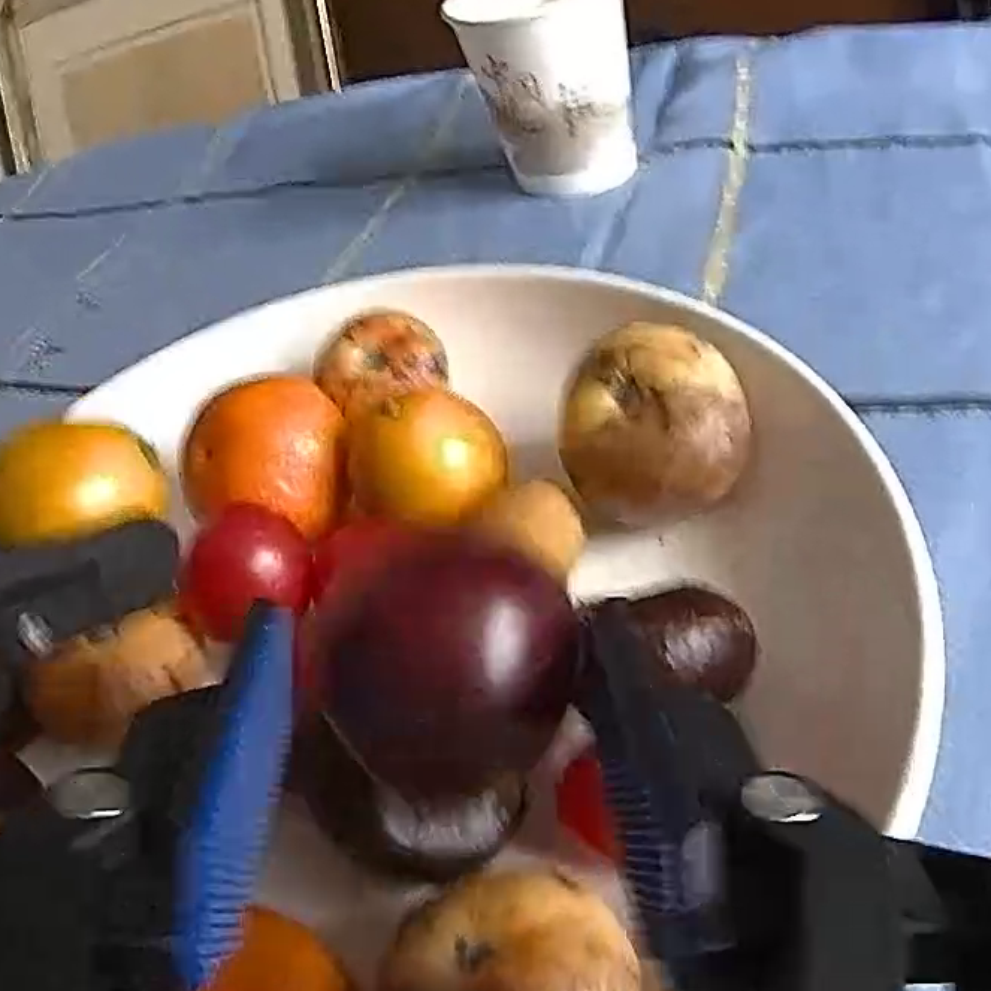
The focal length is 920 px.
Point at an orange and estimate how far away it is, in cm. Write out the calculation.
Pixel: (265, 441)
Edge pixels: (187, 437), (341, 463)
Apparent size = sqrt((341 - 187)**2 + (463 - 437)**2) = 156 px
Real size ~ 4.0 cm
Distance = focal length * real size / apparent size = 920 * 4.0 / 156 = 23.6 cm
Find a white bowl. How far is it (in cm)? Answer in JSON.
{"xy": [812, 543], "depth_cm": 18.2}
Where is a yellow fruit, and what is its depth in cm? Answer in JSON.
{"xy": [57, 482], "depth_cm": 15.4}
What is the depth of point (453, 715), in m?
0.11
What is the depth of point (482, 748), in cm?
11.2
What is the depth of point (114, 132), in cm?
137.2
